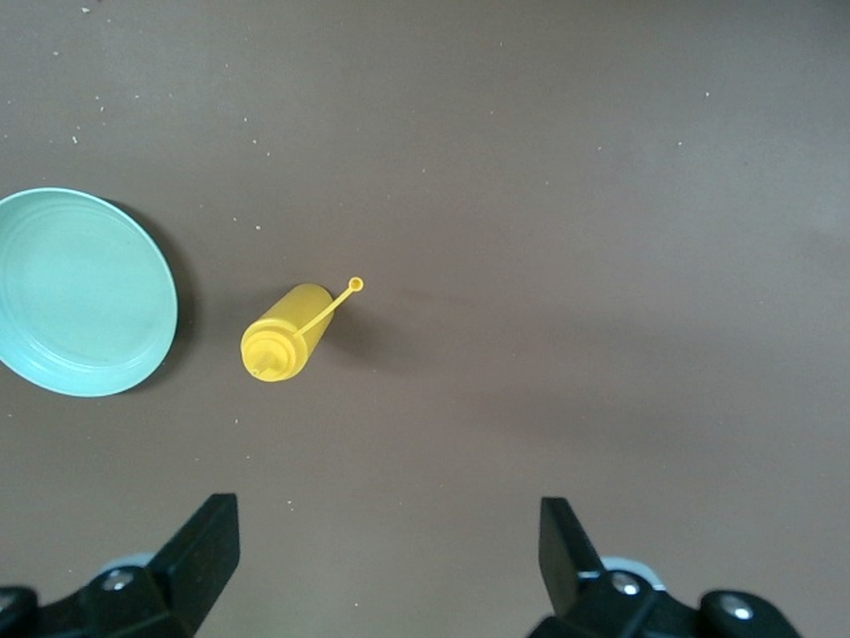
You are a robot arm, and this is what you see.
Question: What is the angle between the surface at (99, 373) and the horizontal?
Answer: 34°.

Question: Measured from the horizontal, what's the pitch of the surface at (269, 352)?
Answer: 12°.

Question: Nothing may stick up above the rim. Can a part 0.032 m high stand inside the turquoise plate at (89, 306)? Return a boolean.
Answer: False

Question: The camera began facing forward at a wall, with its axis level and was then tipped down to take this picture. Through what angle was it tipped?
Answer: 75°.

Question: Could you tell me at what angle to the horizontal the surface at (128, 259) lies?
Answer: 4°.

